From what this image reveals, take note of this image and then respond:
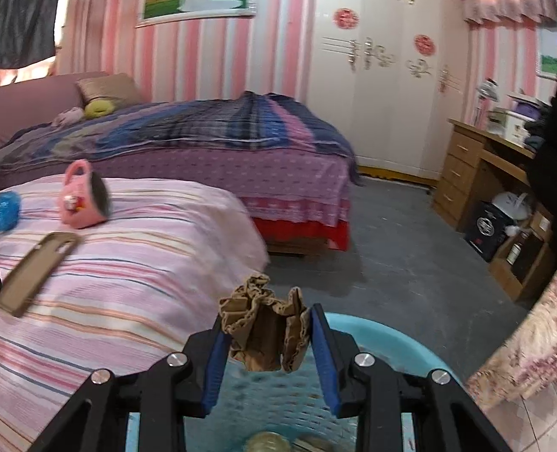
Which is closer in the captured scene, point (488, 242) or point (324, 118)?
point (488, 242)

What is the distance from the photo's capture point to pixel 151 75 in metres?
2.305

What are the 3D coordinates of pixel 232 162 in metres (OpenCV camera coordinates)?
(-0.150, -0.212, 0.843)

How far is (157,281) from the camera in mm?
238

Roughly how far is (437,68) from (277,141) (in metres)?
2.115

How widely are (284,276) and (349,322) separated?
81.3 cm

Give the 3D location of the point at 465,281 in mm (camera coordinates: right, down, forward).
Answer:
(959, 265, 1066)

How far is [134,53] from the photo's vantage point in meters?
2.140

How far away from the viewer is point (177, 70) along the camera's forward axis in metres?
2.313

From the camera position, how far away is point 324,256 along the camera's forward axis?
45.63 inches

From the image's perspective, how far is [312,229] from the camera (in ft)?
3.145

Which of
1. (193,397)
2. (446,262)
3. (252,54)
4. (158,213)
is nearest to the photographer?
(193,397)

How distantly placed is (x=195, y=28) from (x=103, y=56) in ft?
3.856

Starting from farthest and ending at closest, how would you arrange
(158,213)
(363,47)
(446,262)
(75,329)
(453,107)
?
1. (453,107)
2. (363,47)
3. (446,262)
4. (158,213)
5. (75,329)

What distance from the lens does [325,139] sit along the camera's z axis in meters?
0.868

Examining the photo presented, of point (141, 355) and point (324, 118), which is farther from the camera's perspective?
point (324, 118)

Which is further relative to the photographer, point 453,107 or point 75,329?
point 453,107

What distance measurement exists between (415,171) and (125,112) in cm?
256.9

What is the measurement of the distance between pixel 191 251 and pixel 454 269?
135.7 cm

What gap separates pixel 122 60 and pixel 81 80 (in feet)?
2.051

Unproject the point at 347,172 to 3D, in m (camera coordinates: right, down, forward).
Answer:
(0.232, -0.182, 0.853)

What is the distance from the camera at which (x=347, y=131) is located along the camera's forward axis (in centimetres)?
211.5

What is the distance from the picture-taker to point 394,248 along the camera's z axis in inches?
49.98
